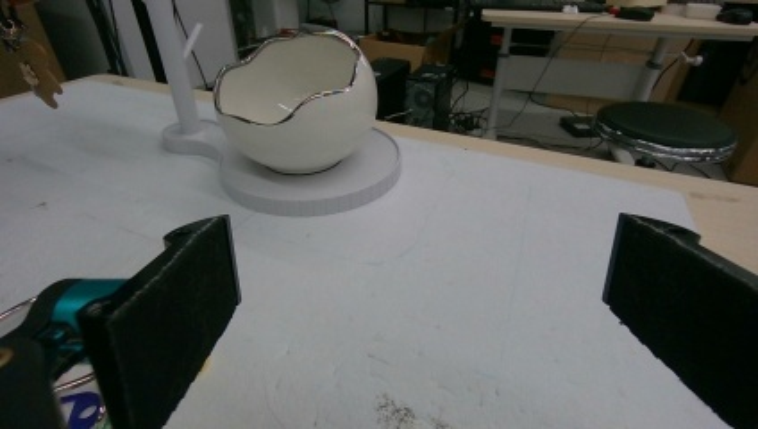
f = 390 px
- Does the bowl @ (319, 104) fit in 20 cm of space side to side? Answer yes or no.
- Yes.
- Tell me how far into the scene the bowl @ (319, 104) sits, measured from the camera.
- Around 27.4 cm.
